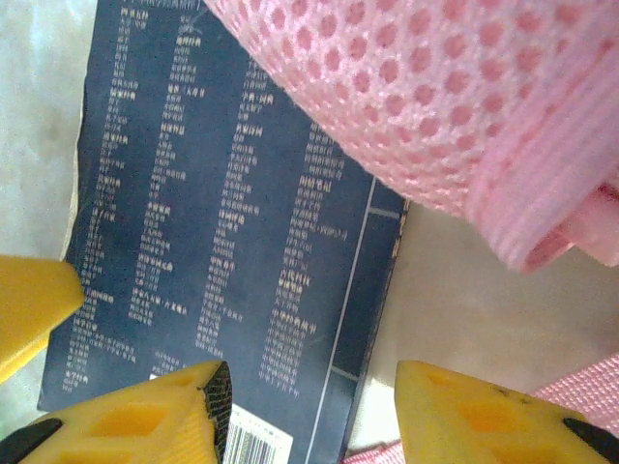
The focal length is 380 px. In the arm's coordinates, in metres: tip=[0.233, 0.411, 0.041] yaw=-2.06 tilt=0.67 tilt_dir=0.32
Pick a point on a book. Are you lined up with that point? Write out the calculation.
Book: pixel (233, 241)
Where the gripper would land if lowered vertically: (354, 351)
Offset right in the picture ≈ -0.044 m
Offset up in the picture ≈ 0.033 m
Picture right, in the arm's axes = (cos(yaw), sin(yaw)) = (cos(-2.06), sin(-2.06)) = (-0.470, -0.883)
Picture up, in the arm's axes = (-sin(yaw), cos(yaw)) = (0.883, -0.470)
Move = offset right × picture right + offset up × picture up = -0.044 × (-0.470, -0.883) + 0.033 × (0.883, -0.470) = (0.050, 0.023) m
New position = tip + move = (0.233, 0.411) + (0.050, 0.023) = (0.283, 0.434) m
Distance to move = √(0.050² + 0.023²) = 0.055 m
Lined up (within 0.02 m)? 0.055 ≥ 0.02, so no
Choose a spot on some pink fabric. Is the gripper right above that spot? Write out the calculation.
Pink fabric: pixel (590, 391)
Where the gripper would land if lowered vertically: (354, 351)
Offset right in the picture ≈ 0.060 m
Offset up in the picture ≈ -0.003 m
Picture right, in the arm's axes = (cos(yaw), sin(yaw)) = (cos(-2.06), sin(-2.06)) = (-0.470, -0.883)
Picture up, in the arm's axes = (-sin(yaw), cos(yaw)) = (0.883, -0.470)
Move = offset right × picture right + offset up × picture up = 0.060 × (-0.470, -0.883) + (-0.003) × (0.883, -0.470) = (-0.031, -0.052) m
New position = tip + move = (0.233, 0.411) + (-0.031, -0.052) = (0.202, 0.359) m
Distance to move = √((-0.031)² + (-0.052)²) = 0.061 m
Lined up (within 0.02 m)? 0.061 ≥ 0.02, so no
